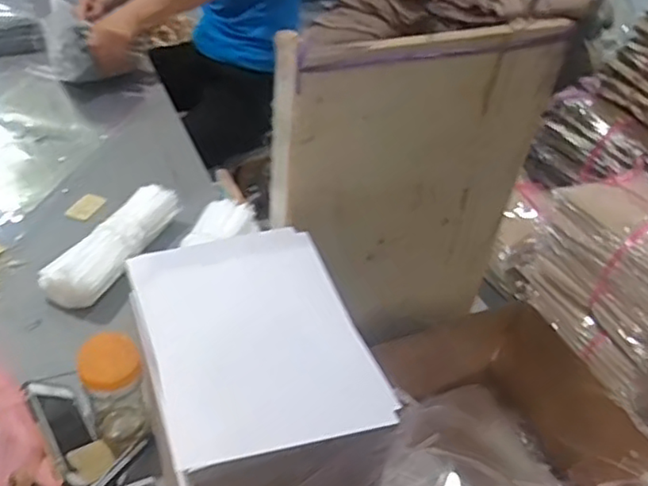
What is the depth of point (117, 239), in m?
0.871
